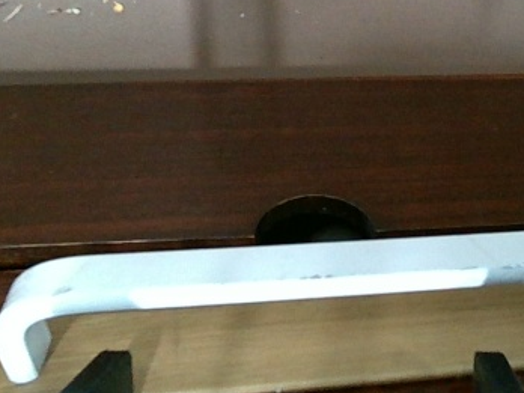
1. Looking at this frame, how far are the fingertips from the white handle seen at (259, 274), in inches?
I'd put it at 1.6in.
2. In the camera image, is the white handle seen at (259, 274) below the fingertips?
No.
